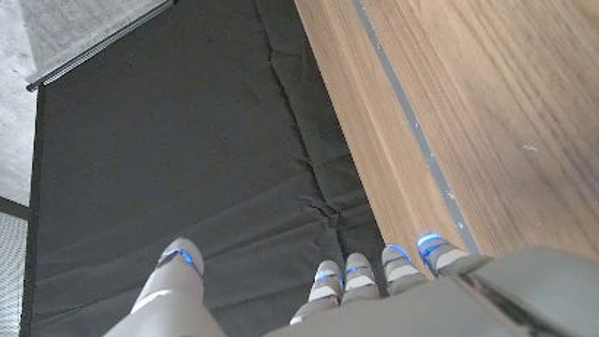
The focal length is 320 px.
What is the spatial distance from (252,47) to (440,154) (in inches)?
27.36

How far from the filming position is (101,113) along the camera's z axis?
920mm

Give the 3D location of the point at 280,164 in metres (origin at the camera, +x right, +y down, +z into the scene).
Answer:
(-0.045, -0.005, 0.716)

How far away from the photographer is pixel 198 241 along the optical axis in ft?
2.263

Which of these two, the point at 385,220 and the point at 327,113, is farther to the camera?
the point at 327,113

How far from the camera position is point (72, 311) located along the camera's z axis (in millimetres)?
670

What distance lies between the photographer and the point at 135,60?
38.14 inches

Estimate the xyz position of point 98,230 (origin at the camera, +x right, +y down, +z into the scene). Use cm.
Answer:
(-50.4, 14.2, 75.3)

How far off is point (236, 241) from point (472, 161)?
52.9 centimetres

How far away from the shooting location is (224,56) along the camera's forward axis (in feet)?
2.882

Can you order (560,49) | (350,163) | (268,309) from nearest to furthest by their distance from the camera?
(560,49) → (268,309) → (350,163)

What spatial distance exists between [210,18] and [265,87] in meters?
0.302

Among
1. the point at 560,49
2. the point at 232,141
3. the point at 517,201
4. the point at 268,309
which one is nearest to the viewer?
the point at 560,49

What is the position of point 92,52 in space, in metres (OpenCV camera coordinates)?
(-0.671, -0.343, 1.044)

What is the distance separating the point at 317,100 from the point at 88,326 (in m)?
0.691

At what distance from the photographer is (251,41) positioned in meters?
0.873

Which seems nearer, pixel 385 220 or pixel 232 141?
pixel 385 220

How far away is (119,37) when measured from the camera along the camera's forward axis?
103.6 cm

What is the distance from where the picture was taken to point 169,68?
0.920 m

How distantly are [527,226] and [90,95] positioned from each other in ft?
3.650

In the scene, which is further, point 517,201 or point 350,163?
point 350,163

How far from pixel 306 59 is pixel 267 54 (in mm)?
107

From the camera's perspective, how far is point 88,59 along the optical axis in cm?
103.5
